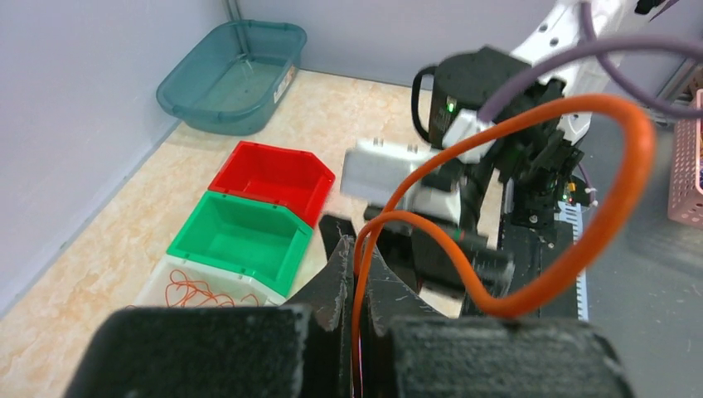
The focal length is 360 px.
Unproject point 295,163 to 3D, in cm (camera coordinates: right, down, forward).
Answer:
(-11.1, -6.3, 64.3)

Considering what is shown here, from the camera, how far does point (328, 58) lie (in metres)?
0.94

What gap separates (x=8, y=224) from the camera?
0.55 meters

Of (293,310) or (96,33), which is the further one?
(96,33)

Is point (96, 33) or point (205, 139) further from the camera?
point (205, 139)

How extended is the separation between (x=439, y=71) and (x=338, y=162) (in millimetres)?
493

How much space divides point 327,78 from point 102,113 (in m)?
0.48

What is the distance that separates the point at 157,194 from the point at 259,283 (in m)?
0.34

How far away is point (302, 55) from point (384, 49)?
8.82 inches

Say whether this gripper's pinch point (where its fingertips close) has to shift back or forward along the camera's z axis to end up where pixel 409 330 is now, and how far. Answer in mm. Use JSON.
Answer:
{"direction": "back", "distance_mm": 114}

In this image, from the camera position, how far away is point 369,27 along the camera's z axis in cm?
84.7

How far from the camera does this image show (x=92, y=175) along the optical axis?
666 millimetres

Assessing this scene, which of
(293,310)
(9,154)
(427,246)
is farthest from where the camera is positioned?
(9,154)

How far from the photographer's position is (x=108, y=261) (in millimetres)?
597

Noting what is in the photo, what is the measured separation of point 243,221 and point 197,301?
0.470 feet

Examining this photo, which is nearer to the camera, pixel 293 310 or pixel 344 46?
pixel 293 310

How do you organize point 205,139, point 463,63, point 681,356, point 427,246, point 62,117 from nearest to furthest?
point 427,246 → point 463,63 → point 681,356 → point 62,117 → point 205,139

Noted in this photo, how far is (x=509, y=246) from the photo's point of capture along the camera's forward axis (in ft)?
1.93

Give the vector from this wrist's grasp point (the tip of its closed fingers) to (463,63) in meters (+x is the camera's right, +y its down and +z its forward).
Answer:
(0.071, -0.109, 0.088)

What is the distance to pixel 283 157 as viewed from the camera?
0.64 m

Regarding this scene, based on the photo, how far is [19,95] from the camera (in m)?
0.53

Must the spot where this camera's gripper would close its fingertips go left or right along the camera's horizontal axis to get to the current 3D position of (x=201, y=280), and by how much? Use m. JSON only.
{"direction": "left", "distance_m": 0.225}

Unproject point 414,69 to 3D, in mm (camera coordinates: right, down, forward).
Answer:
(142, -325, 895)

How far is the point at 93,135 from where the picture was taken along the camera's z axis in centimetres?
64.8

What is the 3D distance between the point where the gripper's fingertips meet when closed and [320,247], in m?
0.46

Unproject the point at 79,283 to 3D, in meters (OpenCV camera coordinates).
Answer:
(-0.452, 0.136, 0.575)

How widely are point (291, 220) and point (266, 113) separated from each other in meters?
0.31
